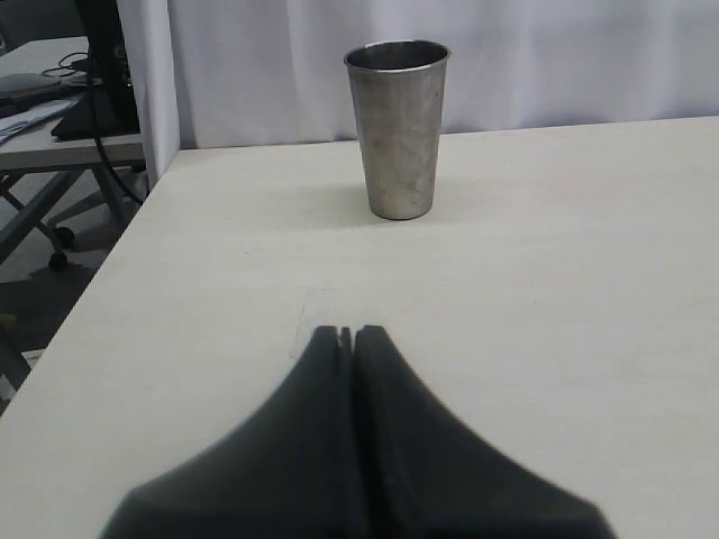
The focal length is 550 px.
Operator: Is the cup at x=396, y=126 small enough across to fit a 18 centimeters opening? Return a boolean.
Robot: true
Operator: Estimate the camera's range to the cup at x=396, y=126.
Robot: about 45.8 centimeters
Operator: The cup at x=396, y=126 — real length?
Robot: about 15.9 centimeters
